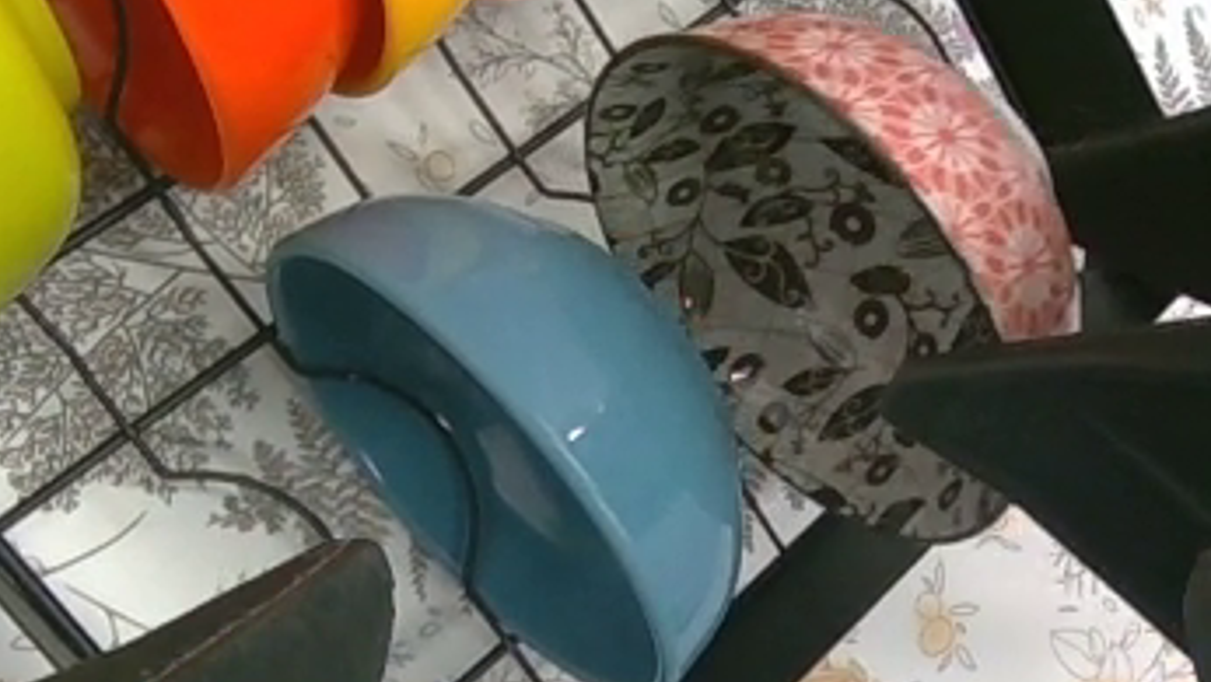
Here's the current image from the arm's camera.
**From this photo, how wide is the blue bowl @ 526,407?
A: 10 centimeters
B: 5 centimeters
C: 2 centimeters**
A

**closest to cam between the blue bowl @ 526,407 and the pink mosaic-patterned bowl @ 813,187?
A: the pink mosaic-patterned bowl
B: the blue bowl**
B

